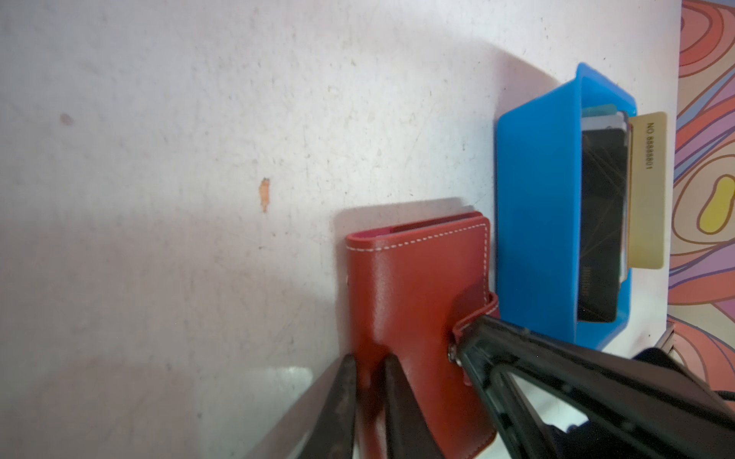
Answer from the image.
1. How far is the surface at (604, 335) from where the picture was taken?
In this image, the depth of the surface at (604, 335) is roughly 5.6 inches.
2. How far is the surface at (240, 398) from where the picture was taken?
In this image, the depth of the surface at (240, 398) is roughly 3.0 inches.
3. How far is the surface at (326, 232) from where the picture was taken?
In this image, the depth of the surface at (326, 232) is roughly 3.6 inches.
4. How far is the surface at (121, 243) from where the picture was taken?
In this image, the depth of the surface at (121, 243) is roughly 2.4 inches.
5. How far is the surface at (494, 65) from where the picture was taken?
In this image, the depth of the surface at (494, 65) is roughly 5.6 inches.
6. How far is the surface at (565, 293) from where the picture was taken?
In this image, the depth of the surface at (565, 293) is roughly 4.5 inches.
